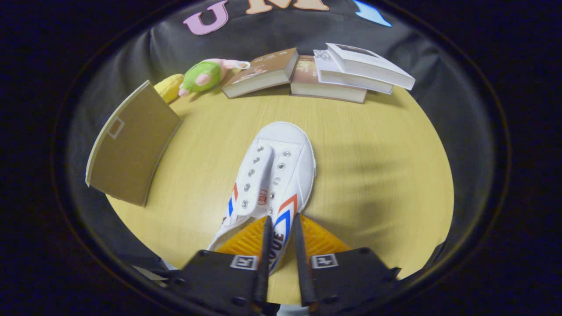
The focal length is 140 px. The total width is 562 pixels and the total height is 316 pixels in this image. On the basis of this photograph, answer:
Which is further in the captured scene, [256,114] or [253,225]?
[256,114]

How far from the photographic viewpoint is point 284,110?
0.256 metres

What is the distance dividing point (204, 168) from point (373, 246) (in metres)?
0.295

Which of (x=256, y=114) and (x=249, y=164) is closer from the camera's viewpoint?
(x=249, y=164)

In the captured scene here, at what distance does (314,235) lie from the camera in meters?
0.104

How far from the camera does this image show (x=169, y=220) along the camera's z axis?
0.185m

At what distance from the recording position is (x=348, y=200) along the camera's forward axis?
16.7 cm

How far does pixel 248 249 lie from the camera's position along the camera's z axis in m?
0.084

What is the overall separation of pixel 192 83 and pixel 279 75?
0.260 metres

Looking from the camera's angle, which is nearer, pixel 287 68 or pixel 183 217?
pixel 183 217

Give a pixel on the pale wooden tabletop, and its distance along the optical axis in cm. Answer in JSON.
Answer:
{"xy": [373, 175], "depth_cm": 17.6}

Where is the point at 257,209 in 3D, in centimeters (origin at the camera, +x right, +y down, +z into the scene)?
(-2.8, 5.5, 14.0)

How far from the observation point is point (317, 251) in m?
0.080

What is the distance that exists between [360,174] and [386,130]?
12.1 centimetres

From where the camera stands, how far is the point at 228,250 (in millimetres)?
80

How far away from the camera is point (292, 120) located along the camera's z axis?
24.1cm

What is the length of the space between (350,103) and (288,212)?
261mm

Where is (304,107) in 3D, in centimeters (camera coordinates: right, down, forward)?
(3.9, -12.1, 25.3)

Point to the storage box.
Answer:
(131, 145)
